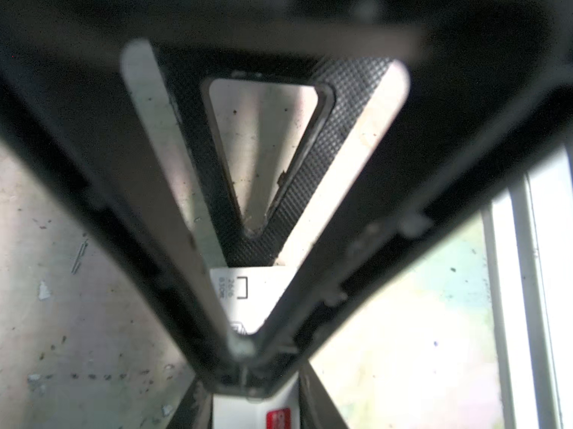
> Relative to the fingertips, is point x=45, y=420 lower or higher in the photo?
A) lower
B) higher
A) lower
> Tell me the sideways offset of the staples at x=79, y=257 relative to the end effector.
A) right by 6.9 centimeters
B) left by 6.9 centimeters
B) left by 6.9 centimeters
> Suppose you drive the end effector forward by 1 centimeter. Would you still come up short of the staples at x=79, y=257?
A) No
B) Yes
B) Yes
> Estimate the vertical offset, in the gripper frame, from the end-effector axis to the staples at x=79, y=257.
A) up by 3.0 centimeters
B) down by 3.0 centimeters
A) up by 3.0 centimeters
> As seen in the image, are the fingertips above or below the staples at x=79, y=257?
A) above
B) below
B) below
